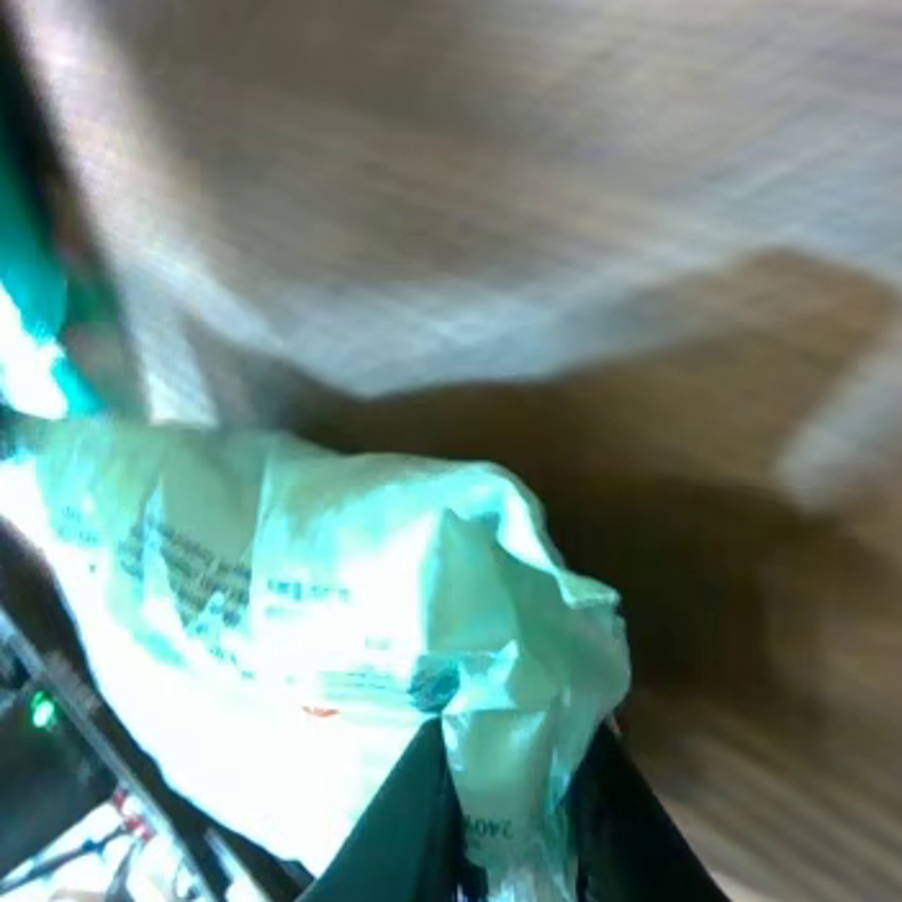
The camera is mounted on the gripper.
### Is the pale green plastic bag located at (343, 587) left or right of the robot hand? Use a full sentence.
Horizontally, the pale green plastic bag is offset from the gripper to the left.

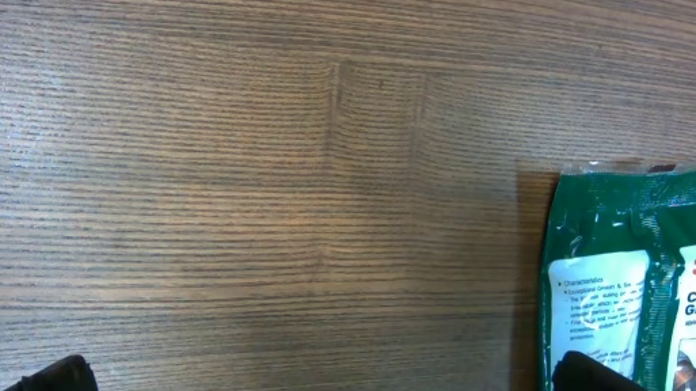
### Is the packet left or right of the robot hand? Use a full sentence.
Horizontally, the packet is offset from the gripper to the right.

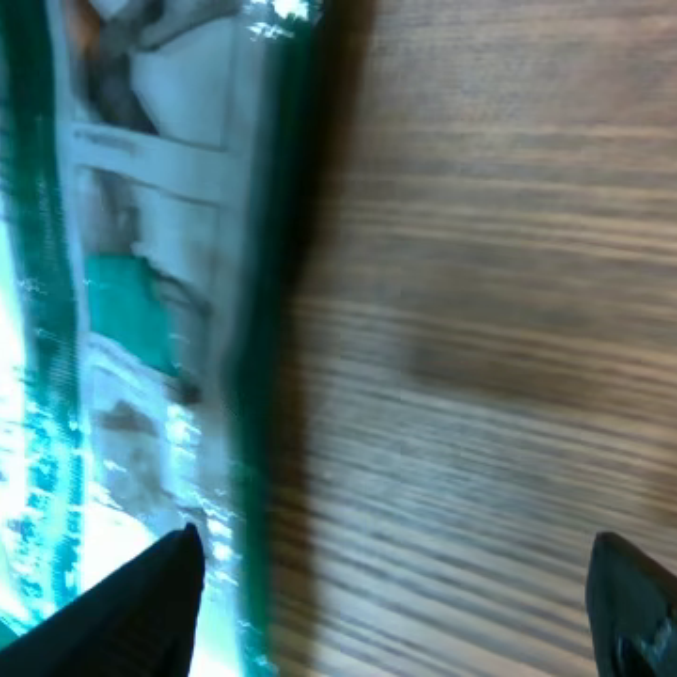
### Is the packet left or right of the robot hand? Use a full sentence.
Horizontally, the packet is offset from the gripper to the left.

